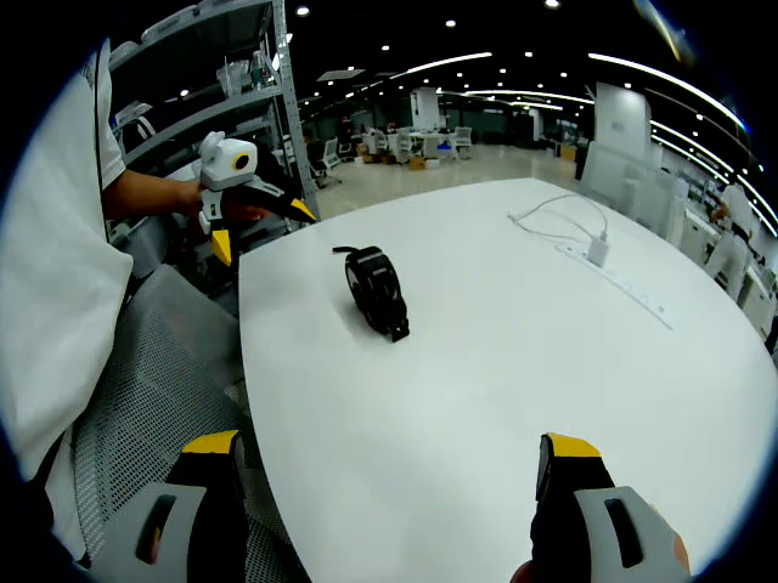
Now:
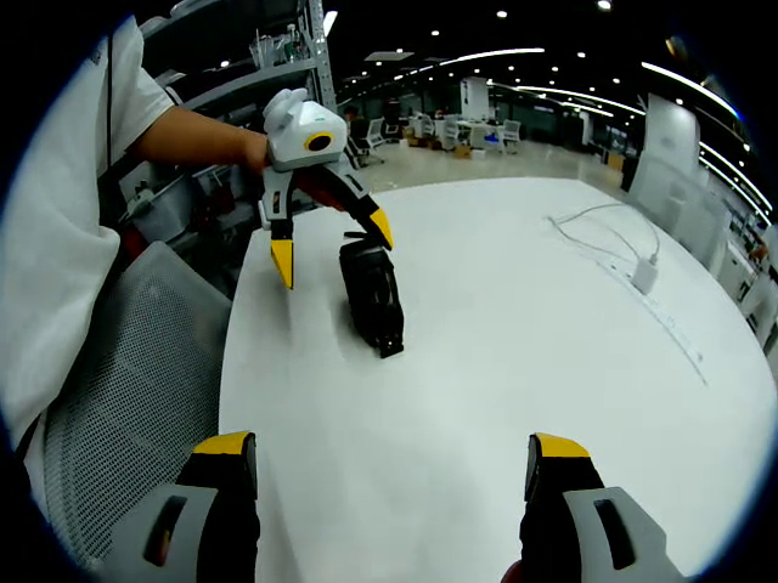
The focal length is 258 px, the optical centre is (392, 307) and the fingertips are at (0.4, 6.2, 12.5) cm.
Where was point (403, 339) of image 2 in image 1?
[408, 324]
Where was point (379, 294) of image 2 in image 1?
[388, 289]
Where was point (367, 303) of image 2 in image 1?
[373, 299]
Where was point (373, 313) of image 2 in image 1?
[383, 305]
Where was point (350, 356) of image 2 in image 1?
[365, 345]
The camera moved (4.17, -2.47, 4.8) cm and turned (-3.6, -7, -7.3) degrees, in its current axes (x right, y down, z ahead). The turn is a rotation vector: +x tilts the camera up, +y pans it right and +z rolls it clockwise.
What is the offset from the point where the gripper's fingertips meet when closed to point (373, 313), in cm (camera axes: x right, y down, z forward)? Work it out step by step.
Match in image 1: (383, 305)
Lens distortion: small
Without the rotation = (383, 305) rotated by (3.6, 7, 7.3) degrees = (416, 290)
Disparity in x = 416 - 373 = 43 px
Pixels from centre = 416 - 392 = 24 px
Depth = (focal length * move right - pixels from centre * move ahead) / disparity = (258 * 4.17 - 24 * 4.8) / 43 = (1075.86 - 115.2) / 43 = 960.66 / 43 = 22.3 cm
Right of the camera = (x - centre x) * depth / focal length = (373 - 392) * 22.3 / 258 = -1.6 cm
Down from the camera = (y - centre y) * depth / focal length = (313 - 307) * 22.3 / 258 = 0.5 cm
Offset = (right, down, depth) - fingertips = (-1.6, 0.5, 22.3) - (0.4, 6.2, 12.5) = (-2.0, -5.7, 9.8) cm
Between the fingers? no
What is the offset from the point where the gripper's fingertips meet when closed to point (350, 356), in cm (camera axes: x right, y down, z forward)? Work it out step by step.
Match in image 1: (365, 345)
Lens distortion: small
Without the rotation = (365, 345) rotated by (3.6, 7, 7.3) degrees = (393, 327)
Disparity in x = 393 - 350 = 43 px
Pixels from centre = 393 - 392 = 1 px
Depth = (focal length * move right - pixels from centre * move ahead) / disparity = (258 * 4.17 - 1 * 4.8) / 43 = (1075.86 - 4.8) / 43 = 1071.06 / 43 = 24.9 cm
Right of the camera = (x - centre x) * depth / focal length = (350 - 392) * 24.9 / 258 = -4.1 cm
Down from the camera = (y - centre y) * depth / focal length = (356 - 307) * 24.9 / 258 = 4.7 cm
Offset = (right, down, depth) - fingertips = (-4.1, 4.7, 24.9) - (0.4, 6.2, 12.5) = (-4.5, -1.5, 12.4) cm
Between the fingers? no
